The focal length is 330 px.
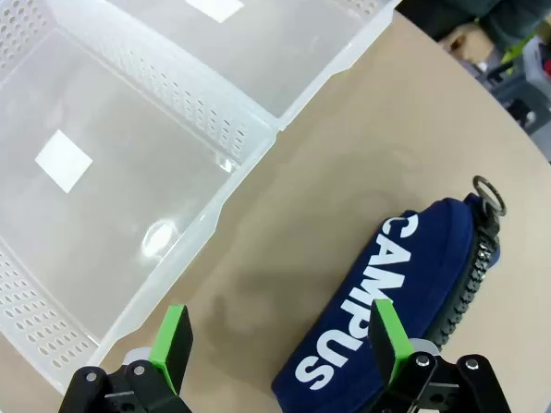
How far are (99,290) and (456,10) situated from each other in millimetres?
608

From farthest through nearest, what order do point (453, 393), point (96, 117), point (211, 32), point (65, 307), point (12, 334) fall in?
point (211, 32), point (96, 117), point (65, 307), point (12, 334), point (453, 393)

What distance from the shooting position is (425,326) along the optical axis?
173 millimetres

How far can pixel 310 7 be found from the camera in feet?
1.001

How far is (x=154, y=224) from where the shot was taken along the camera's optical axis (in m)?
0.249

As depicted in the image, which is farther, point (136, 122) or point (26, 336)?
point (136, 122)

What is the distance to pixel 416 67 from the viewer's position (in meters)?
0.317

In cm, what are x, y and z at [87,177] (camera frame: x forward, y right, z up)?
(24.6, -15.4, 2.4)

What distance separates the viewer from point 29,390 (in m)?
0.205

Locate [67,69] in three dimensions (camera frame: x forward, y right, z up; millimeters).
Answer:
(257, -196, 130)

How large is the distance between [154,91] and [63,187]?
0.111 meters

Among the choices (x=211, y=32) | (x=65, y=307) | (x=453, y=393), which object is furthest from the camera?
(x=211, y=32)

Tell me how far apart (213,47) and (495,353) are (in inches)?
16.46

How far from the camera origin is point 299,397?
196mm

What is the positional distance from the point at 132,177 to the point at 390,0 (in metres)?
0.266

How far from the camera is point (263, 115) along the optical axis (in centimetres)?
20.0

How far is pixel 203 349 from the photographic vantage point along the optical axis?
0.240 metres

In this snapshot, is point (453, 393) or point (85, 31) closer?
point (453, 393)

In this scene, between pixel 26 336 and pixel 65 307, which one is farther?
pixel 65 307

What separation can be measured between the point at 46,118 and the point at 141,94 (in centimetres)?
9.4

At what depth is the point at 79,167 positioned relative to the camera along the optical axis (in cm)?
24.6

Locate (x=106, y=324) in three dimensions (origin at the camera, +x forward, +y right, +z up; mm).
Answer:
(229, -132, -92)

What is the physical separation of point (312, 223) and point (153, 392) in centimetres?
20.5
